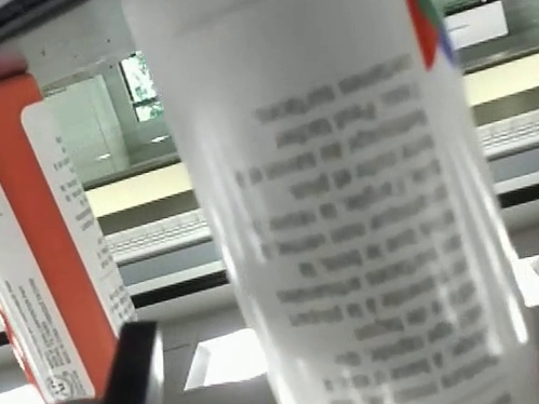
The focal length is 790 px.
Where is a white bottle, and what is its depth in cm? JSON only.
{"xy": [287, 29], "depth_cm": 11.7}
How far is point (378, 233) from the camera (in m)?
0.12
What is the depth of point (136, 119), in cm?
539.9
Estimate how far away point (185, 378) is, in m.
3.66
